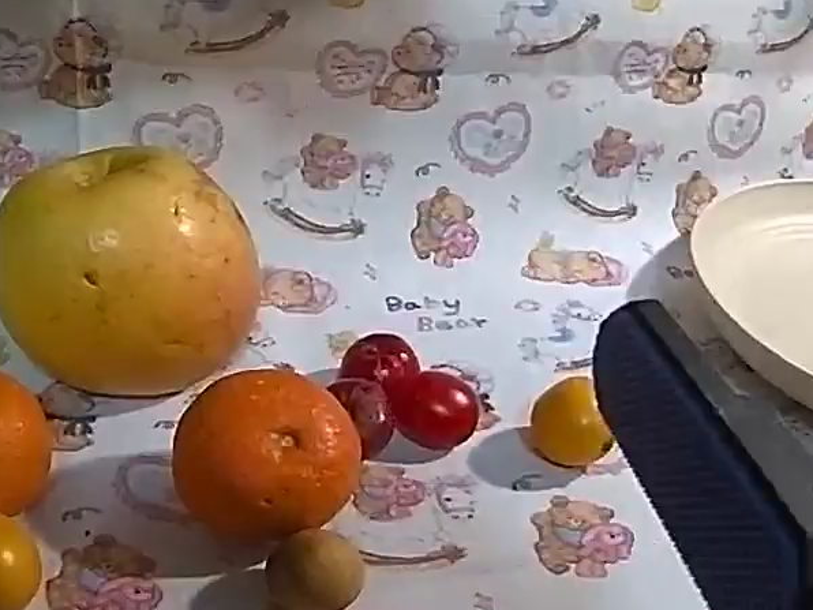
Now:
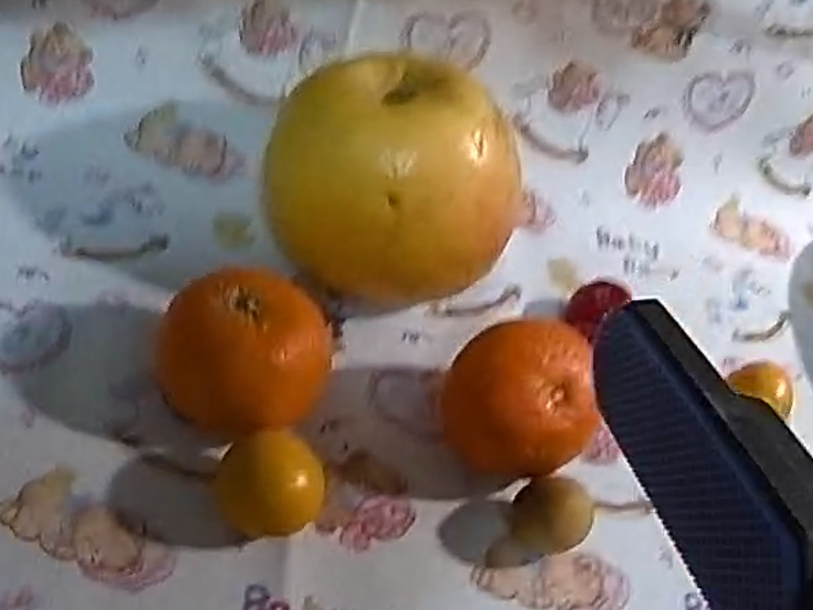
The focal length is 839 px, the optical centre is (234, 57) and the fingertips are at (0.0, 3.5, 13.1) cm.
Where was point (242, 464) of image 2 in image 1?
out of view
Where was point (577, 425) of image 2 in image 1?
[320, 471]
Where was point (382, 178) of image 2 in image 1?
[76, 257]
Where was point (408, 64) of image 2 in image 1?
[115, 156]
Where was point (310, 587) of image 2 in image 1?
out of view
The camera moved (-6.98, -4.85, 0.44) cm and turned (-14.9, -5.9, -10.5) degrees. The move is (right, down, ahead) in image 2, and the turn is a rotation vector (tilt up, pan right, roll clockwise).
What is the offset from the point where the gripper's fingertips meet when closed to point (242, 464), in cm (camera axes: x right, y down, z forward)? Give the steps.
In image 1: out of view, so can't triangulate
Depth by eye ≈ 19.7 cm
Right of the camera ≈ 0.2 cm
Down from the camera ≈ 10.4 cm
From the fingertips = (right, down, depth) - fingertips = (0.2, 10.4, 19.7) - (0.0, 3.5, 13.1) = (0.2, 6.9, 6.6) cm
Is that point where the fingertips would close? no
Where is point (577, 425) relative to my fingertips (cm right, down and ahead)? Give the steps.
In image 1: (320, 471)
Lens distortion: too large to triangulate
Depth by eye ≈ 20.6 cm
Right of the camera ≈ 9.7 cm
Down from the camera ≈ 10.4 cm
From the fingertips = (right, down, depth) - fingertips = (9.7, 10.4, 20.6) - (0.0, 3.5, 13.1) = (9.7, 6.9, 7.5) cm
Is that point where the fingertips would close? no
